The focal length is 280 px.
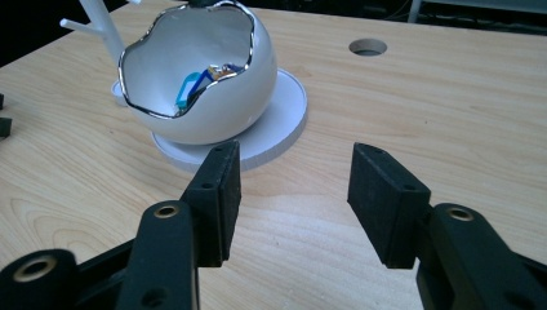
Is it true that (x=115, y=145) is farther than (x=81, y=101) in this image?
No

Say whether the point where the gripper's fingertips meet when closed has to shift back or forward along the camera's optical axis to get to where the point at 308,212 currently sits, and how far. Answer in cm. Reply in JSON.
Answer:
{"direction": "forward", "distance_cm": 10.9}

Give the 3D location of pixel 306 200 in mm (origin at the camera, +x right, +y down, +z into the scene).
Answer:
(27, 38, 229)

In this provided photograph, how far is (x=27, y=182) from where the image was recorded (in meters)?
0.280

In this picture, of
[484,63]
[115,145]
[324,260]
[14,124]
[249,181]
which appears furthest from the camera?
[14,124]

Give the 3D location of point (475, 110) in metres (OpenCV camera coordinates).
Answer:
(0.202, -0.044, 0.277)

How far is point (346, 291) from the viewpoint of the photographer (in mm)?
180

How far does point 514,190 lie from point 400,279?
0.398ft

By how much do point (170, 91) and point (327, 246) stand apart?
21.9cm

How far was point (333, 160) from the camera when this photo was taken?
25.3 cm

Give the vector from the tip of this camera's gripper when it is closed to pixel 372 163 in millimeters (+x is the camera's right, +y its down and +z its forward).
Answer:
(22, -4, -24)

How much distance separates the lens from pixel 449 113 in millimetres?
278

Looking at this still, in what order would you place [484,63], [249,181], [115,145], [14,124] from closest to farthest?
[249,181] → [115,145] → [484,63] → [14,124]

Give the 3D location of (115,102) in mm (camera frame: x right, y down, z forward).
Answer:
(-203, -67, 359)

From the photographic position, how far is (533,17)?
1474mm

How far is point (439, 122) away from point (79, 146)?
14.92 inches

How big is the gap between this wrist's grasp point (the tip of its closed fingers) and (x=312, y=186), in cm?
12.9

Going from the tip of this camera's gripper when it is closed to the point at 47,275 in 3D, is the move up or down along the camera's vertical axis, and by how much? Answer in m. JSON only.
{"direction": "down", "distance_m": 0.016}

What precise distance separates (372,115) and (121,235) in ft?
0.839

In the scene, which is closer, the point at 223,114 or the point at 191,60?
the point at 223,114

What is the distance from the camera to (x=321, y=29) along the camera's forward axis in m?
0.431

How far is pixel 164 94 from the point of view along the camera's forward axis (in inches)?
11.42

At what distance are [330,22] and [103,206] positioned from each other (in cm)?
40.2

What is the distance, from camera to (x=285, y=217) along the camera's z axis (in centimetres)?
22.1

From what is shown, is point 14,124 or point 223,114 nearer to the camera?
point 223,114

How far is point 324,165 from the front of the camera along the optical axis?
25.1cm

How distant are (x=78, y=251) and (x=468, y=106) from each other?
0.380 meters
